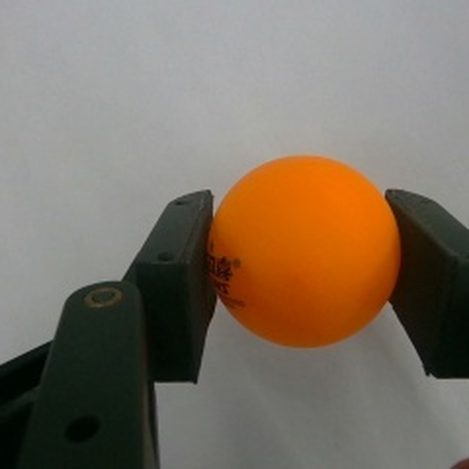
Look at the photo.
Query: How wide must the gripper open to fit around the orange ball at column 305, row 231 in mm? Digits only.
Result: 41
